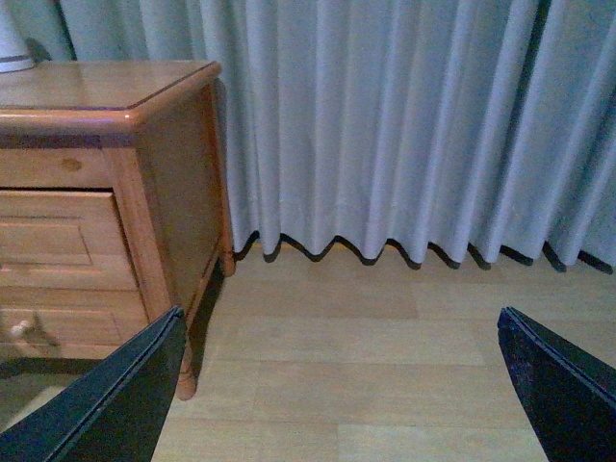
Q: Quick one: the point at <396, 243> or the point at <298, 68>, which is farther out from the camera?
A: point at <396, 243>
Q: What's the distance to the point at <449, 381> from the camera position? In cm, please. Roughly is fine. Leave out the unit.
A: 72
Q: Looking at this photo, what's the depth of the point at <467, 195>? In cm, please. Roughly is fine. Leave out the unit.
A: 91
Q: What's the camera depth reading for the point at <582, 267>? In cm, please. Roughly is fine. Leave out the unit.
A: 104
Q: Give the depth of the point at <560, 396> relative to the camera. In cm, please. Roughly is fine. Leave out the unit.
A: 8
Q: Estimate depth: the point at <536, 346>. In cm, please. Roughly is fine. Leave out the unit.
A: 8
